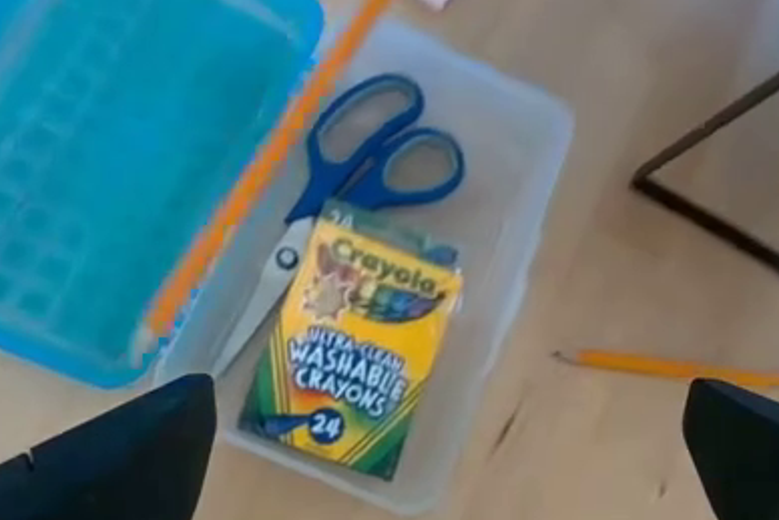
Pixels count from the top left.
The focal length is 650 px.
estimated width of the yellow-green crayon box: 2.8 inches
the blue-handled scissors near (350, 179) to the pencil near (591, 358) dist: 6.2 inches
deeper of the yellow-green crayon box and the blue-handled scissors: the blue-handled scissors
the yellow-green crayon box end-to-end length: 4.6 inches
